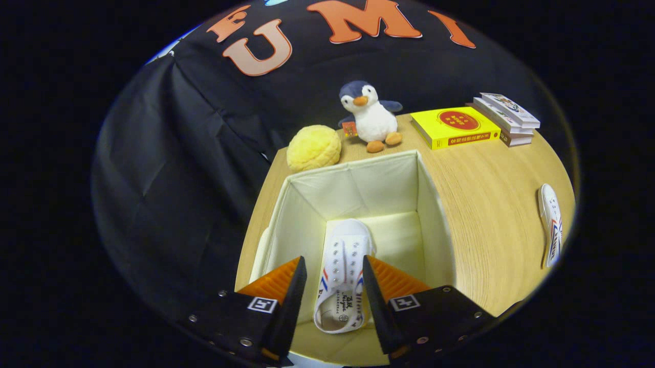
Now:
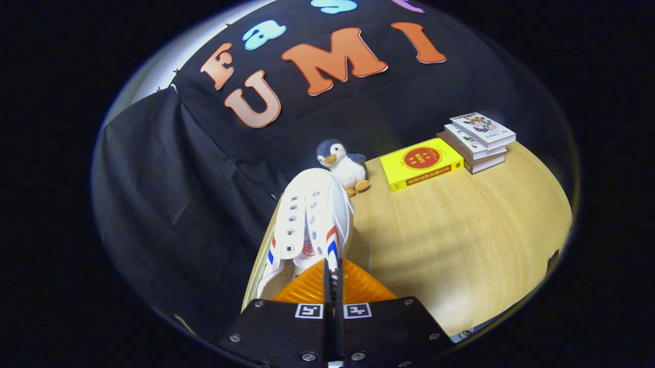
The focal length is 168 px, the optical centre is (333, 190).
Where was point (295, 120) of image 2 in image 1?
[306, 66]
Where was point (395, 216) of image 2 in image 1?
[444, 178]
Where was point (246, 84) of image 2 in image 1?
[256, 32]
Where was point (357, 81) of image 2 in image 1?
[388, 39]
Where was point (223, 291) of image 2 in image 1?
[206, 276]
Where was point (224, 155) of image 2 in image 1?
[212, 109]
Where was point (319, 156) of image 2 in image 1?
[345, 96]
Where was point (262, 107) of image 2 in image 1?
[268, 53]
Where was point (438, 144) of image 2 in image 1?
[472, 112]
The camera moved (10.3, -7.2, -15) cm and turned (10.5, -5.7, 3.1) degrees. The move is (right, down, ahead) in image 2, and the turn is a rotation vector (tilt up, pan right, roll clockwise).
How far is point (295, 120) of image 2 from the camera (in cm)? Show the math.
In image 1: (306, 66)
Lens distortion: too large to triangulate
Depth ≈ 73.8 cm
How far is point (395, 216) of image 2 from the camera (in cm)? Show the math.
In image 1: (444, 178)
Lens distortion: too large to triangulate
Depth ≈ 44.1 cm
